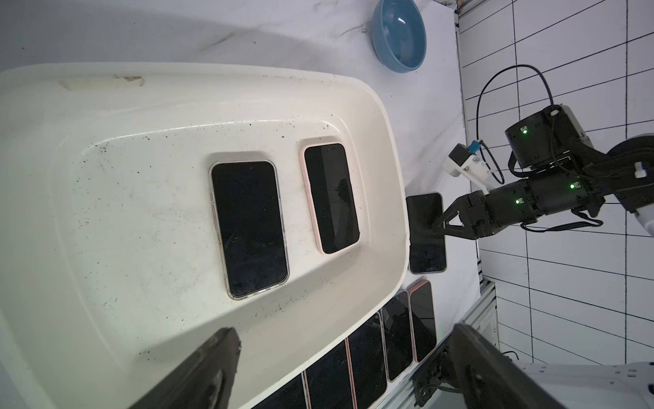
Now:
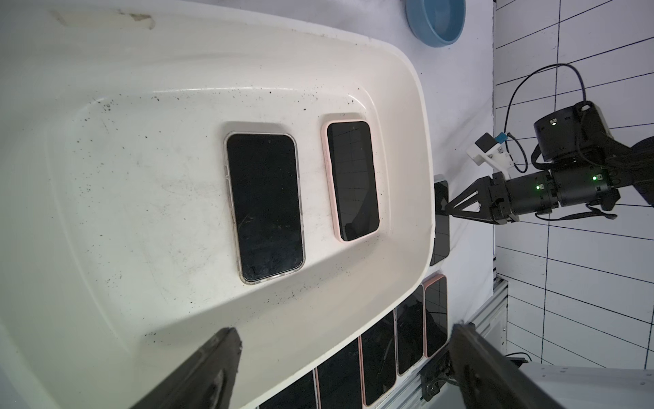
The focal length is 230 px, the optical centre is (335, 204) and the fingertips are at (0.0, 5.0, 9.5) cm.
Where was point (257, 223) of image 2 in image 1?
[242, 242]
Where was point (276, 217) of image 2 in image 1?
[260, 236]
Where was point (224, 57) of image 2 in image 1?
[206, 100]
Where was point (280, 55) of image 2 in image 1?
[256, 95]
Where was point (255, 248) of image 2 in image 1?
[241, 265]
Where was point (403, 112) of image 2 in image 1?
[373, 133]
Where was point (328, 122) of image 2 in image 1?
[305, 146]
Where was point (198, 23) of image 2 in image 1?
[182, 78]
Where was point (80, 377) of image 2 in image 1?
[80, 391]
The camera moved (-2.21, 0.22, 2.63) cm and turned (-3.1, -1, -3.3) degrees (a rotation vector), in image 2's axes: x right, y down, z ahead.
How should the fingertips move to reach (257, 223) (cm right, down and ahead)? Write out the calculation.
In image 1: (242, 242)
Lens distortion: small, but non-square pixels can throw off triangulation
Estimated depth ≈ 24.6 cm
Right of the camera = (x - centre x) × depth / focal length = (257 - 335) × 24.6 / 230 = -8.3 cm
Down from the camera = (y - centre y) × depth / focal length = (223 - 204) × 24.6 / 230 = 2.0 cm
From the fingertips = (right, down, depth) - fingertips = (-8.3, 2.0, 24.6) - (0.0, 5.0, 9.5) = (-8.3, -3.0, 15.1) cm
Would the fingertips close on that exact spot? no
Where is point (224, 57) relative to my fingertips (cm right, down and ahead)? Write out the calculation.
In image 1: (206, 100)
Lens distortion: small
Without the rotation = (206, 100) rotated by (3.1, 1, 3.3) degrees = (214, 78)
Shift in y = 78 - 57 = 21 px
Pixels from centre = 78 - 204 = -126 px
Depth = (focal length × move down - pixels from centre × move ahead) / shift = (230 × 0.22 - (-126) × 2.63) / 21 = (50.6 - (-331.38)) / 21 = 381.98 / 21 = 18.2 cm
Right of the camera ≈ -8.8 cm
Down from the camera ≈ -11.0 cm
From the fingertips = (right, down, depth) - fingertips = (-8.8, -11.0, 18.2) - (0.0, 5.0, 9.5) = (-8.8, -16.0, 8.7) cm
Would the fingertips close on that exact spot? no
